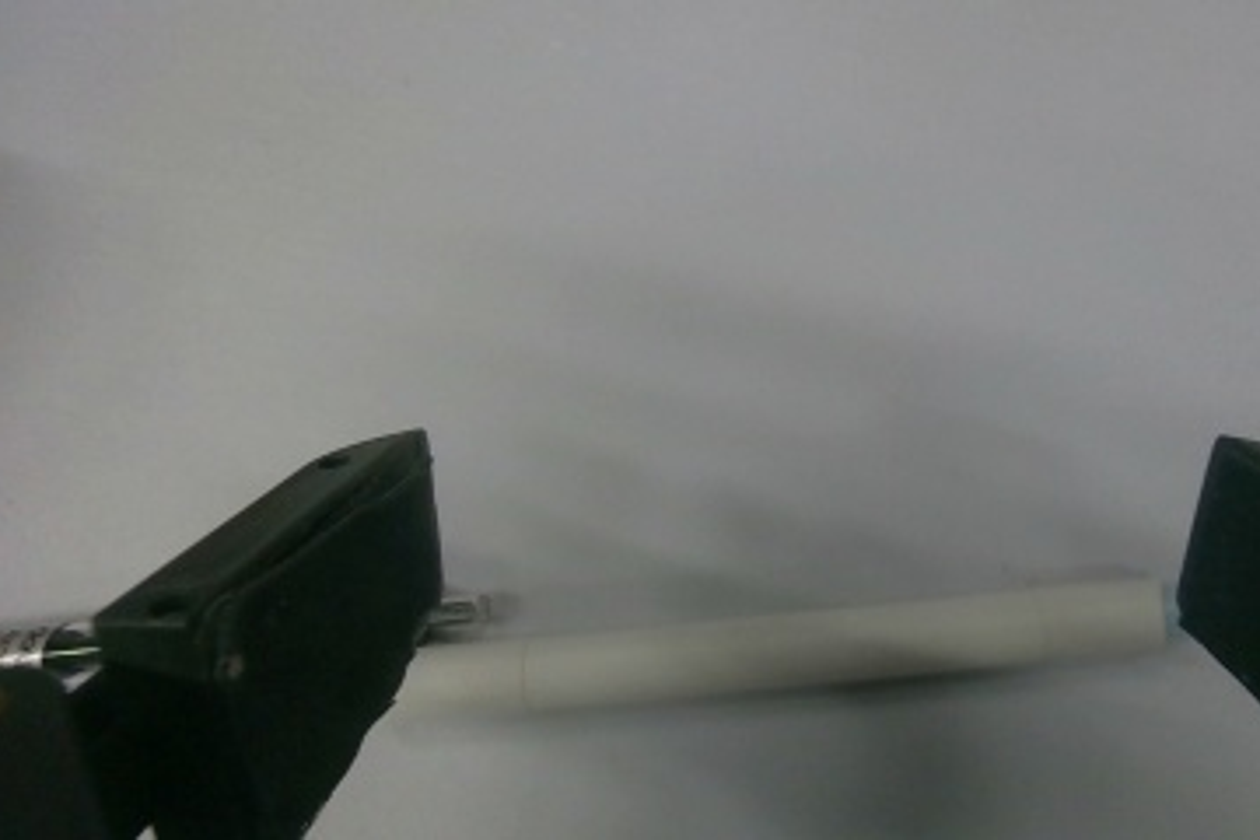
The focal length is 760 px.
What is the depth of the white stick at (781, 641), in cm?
13.2
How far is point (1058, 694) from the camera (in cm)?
13.8
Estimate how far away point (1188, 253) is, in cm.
17.7
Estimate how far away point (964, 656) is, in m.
0.134
